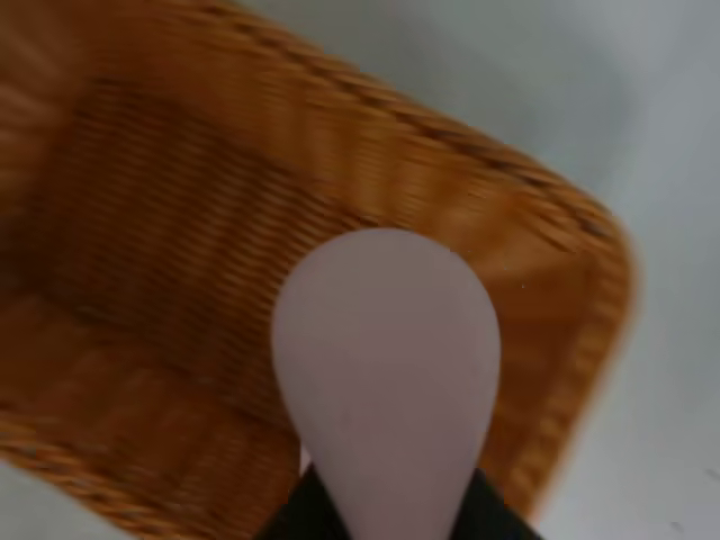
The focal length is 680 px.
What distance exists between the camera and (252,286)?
35.3 cm

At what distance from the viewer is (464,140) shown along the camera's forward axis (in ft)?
0.827

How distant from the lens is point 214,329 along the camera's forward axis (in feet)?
1.160

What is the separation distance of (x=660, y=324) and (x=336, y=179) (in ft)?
0.586

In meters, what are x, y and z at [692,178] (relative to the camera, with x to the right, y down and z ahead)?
(0.169, -0.048, 0.345)

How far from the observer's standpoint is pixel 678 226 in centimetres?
34.5

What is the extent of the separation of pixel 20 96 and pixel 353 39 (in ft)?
0.560

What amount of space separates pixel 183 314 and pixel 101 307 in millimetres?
43

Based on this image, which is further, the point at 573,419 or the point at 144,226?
the point at 144,226

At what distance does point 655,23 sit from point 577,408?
21.5cm

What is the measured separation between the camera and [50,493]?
35.9 centimetres

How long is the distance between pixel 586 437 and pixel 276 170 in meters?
0.209

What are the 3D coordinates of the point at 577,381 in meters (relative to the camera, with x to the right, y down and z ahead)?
(0.079, 0.039, 0.246)

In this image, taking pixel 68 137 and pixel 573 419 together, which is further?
pixel 68 137

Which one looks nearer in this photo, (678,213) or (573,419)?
(573,419)

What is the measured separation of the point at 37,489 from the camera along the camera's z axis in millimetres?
359

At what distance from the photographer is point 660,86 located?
346 millimetres

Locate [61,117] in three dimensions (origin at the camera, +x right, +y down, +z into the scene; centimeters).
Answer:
(-15.5, -8.2, 35.7)

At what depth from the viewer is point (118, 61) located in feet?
1.120

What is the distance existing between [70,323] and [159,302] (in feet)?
0.147

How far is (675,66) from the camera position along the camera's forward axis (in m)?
0.346
